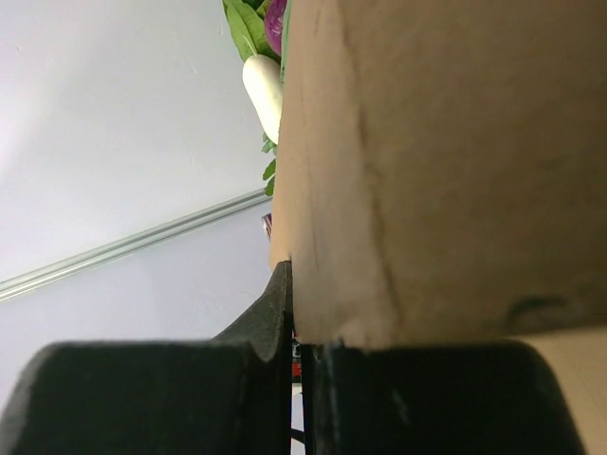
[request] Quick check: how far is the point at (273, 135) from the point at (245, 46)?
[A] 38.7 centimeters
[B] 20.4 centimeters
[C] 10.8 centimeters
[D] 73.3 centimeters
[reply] [C]
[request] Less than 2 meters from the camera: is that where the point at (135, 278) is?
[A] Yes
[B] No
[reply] [A]
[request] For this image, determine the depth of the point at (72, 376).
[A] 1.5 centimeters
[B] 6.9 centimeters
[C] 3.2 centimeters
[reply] [C]
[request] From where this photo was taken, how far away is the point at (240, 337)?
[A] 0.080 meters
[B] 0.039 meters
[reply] [A]
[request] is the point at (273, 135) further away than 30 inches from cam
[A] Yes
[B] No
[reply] [B]
